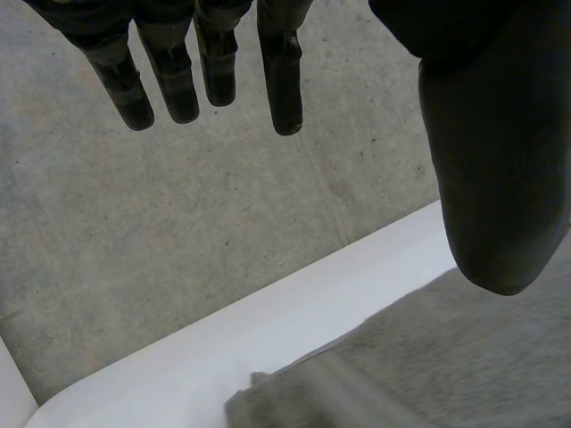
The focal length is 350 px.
As far as I can tell, the point at x=374, y=235 is 659 millimetres from the camera.
Relative to the camera, the point at x=17, y=234 sits at a depth of 523 millimetres.
The depth of the point at x=84, y=211 is 549 millimetres.
The z-distance from the camera to the point at x=86, y=301 is 550 millimetres.
